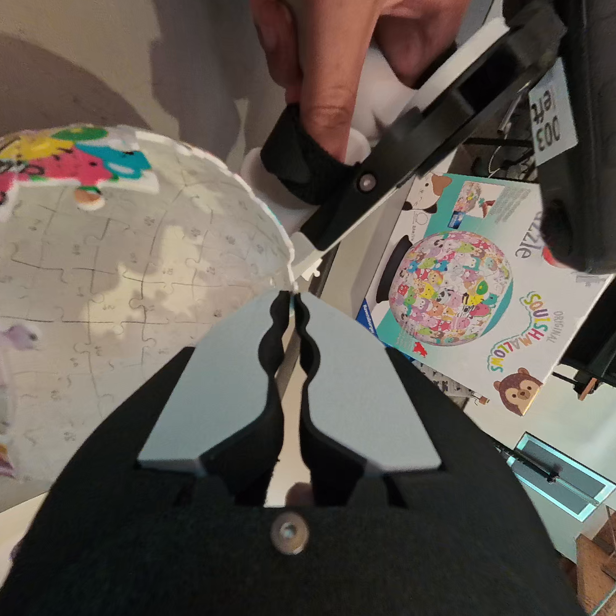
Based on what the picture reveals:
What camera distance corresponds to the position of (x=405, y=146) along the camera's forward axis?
11.1 cm

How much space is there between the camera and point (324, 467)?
0.230ft

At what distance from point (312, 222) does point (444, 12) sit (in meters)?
0.09

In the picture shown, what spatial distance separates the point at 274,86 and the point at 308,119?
0.11 meters

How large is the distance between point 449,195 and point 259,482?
365 mm

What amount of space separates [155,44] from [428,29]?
12.2 centimetres

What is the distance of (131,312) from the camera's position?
0.13 metres

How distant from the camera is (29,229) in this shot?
0.246ft

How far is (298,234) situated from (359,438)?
0.10m

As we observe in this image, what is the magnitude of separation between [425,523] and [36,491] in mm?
250

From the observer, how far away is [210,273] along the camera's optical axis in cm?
14.4

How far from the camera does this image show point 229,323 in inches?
4.07

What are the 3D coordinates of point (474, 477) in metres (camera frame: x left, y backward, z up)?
(-0.033, -0.061, -0.034)

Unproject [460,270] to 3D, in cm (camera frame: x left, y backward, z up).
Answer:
(-15.2, -32.0, 3.7)

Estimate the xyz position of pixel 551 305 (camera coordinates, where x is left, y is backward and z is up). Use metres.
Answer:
(-0.205, -0.272, 0.001)

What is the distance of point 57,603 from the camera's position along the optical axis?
0.126ft

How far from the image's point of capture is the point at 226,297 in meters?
0.15

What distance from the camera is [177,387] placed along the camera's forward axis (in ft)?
0.25
